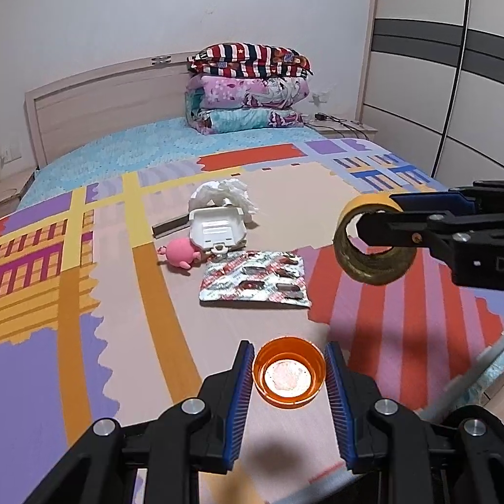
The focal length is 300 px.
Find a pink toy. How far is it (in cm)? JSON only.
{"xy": [180, 253], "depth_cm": 26.0}
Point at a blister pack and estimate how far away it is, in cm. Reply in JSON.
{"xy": [255, 280], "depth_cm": 25.4}
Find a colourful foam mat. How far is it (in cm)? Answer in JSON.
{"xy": [38, 333], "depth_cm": 19.5}
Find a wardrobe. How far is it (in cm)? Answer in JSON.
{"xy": [451, 66], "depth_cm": 131.7}
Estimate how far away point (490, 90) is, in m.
1.168
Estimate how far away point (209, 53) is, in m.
1.145
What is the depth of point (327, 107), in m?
2.069
